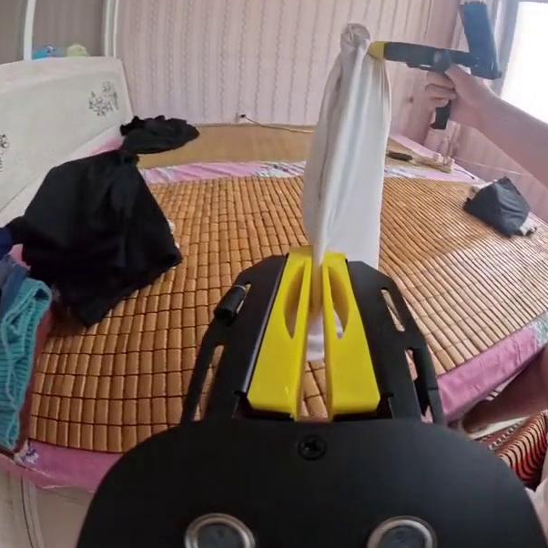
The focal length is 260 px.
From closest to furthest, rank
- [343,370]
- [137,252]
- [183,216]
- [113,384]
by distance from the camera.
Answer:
1. [343,370]
2. [113,384]
3. [137,252]
4. [183,216]

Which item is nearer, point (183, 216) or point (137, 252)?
point (137, 252)

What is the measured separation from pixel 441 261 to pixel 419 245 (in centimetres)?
7.7

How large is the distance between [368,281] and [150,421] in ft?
1.119

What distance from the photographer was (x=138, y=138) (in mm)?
1113

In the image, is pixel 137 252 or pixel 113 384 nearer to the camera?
pixel 113 384

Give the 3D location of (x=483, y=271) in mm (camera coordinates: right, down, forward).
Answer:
(526, 7, 506)

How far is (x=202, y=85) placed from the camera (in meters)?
1.413

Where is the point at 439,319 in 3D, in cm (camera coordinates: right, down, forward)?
(30.3, 9.4, 40.9)

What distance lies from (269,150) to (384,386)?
1229 mm

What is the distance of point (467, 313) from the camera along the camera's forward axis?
1.359 ft

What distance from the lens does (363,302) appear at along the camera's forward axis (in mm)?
88

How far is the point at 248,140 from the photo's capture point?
1.254 metres

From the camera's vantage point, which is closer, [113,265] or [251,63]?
[113,265]

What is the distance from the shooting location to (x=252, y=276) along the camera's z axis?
0.103 m

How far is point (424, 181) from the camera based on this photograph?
94.4cm

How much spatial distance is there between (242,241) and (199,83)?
4.966 ft

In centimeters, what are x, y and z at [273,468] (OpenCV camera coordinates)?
(-0.2, 4.1, 4.7)

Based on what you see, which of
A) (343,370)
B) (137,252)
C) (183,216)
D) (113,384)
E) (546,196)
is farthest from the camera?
(546,196)

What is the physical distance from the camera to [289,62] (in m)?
1.378

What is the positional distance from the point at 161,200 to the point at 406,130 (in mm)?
2093

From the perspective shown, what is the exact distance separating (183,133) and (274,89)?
0.757 metres

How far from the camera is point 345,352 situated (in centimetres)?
7.4
